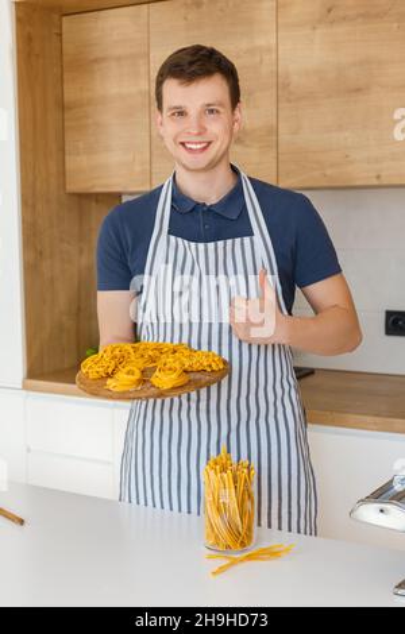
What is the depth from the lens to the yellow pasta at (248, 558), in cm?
132.8
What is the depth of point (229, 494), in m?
1.330
